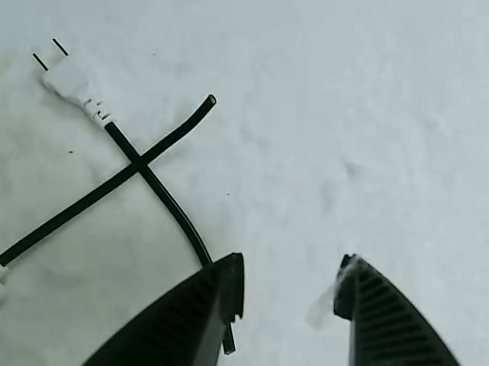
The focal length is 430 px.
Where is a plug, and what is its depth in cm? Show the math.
Location: (67, 78)
Edge pixels: (62, 98), (88, 71)
Span in the image = sqrt((88 - 62)^2 + (98 - 71)^2) = 37 px
True span ≈ 1.9 cm
Distance = focal length * true span / span in the image = 430 * 1.9 / 37 = 22.1 cm
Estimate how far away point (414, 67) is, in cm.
22.4
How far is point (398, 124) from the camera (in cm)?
21.9
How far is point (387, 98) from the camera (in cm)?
22.2
